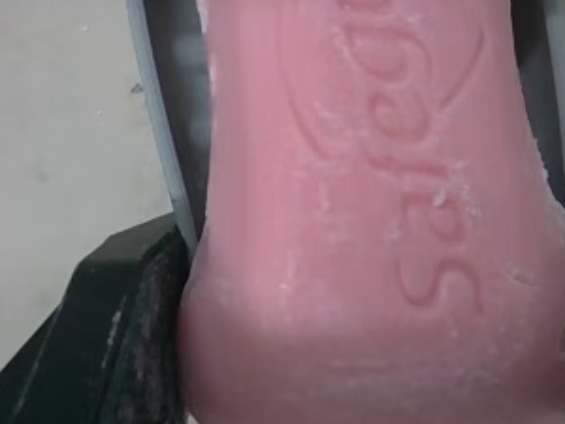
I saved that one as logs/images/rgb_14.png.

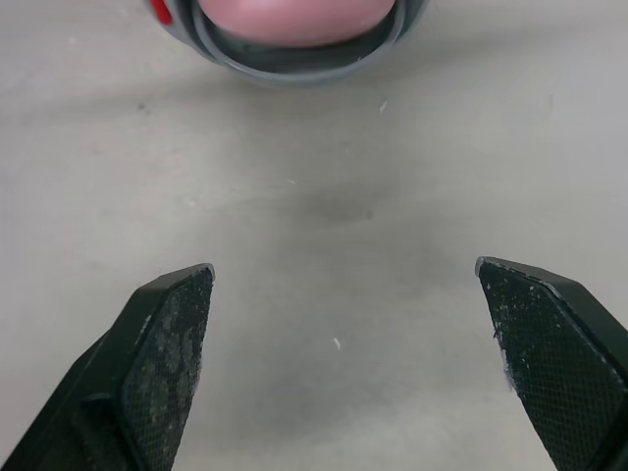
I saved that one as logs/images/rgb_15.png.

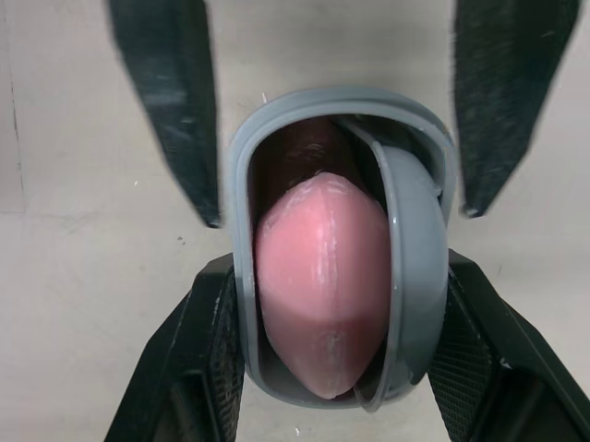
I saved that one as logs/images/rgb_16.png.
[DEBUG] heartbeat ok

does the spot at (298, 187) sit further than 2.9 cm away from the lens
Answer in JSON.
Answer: {"result": true}
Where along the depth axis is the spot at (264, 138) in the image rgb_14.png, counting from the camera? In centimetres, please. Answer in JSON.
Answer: {"result_cm": 7.6}
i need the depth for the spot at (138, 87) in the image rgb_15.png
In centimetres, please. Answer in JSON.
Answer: {"result_cm": 13.6}
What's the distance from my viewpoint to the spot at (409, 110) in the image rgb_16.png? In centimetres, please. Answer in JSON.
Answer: {"result_cm": 6.7}
